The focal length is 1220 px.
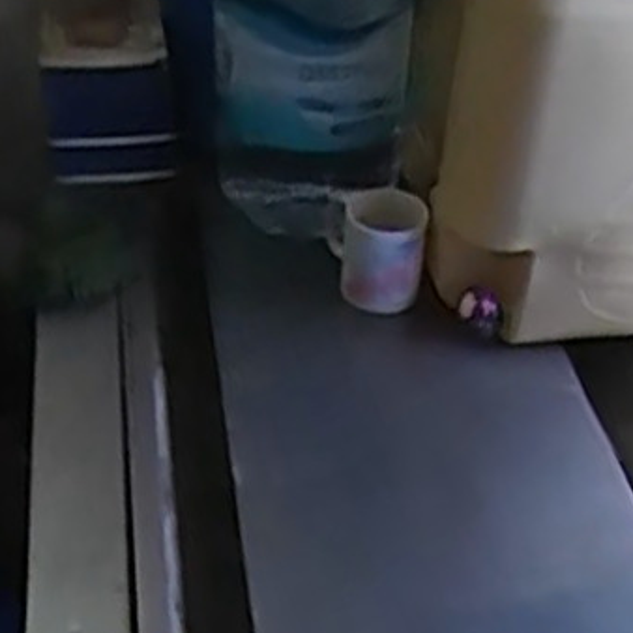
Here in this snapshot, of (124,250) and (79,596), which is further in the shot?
(124,250)

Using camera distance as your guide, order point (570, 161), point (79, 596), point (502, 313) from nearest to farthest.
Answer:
point (79, 596), point (570, 161), point (502, 313)

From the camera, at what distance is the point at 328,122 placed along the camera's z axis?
1.247 metres

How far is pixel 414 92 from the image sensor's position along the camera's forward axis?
4.185 feet

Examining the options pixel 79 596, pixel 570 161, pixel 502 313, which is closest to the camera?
pixel 79 596

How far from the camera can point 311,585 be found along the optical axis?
979 millimetres

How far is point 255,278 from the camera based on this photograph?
1.233 m

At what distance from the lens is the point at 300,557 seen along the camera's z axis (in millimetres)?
1001

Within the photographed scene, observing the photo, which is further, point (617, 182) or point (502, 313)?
point (502, 313)

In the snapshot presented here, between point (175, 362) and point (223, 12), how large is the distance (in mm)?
348

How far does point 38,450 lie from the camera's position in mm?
1074

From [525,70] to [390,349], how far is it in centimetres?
33.2

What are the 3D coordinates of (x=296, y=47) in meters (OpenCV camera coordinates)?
(-0.019, -0.263, 1.185)

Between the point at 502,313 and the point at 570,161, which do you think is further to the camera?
the point at 502,313

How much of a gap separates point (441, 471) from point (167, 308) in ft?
1.001

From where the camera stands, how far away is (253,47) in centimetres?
117.6

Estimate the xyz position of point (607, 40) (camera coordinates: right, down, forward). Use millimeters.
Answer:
(234, -222, 974)

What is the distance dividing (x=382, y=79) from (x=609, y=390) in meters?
0.384

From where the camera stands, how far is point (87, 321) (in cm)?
119.4

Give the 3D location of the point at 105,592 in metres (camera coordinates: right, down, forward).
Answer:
(-0.163, 0.214, 0.944)

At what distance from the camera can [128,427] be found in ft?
3.547

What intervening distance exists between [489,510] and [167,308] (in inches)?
14.22

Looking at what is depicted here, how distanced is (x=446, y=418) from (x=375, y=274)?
164mm
